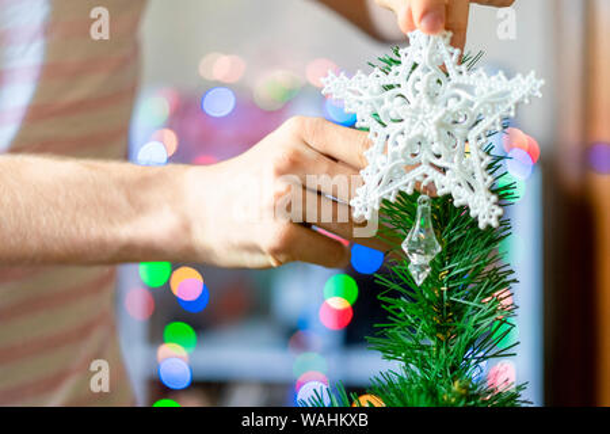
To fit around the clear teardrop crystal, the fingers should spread 1.8 cm.
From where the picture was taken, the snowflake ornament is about 45.3 cm away.
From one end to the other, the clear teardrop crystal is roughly 4.5 cm.
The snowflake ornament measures 10.8 cm across.
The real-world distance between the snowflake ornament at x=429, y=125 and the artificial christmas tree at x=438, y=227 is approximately 6.9 cm.
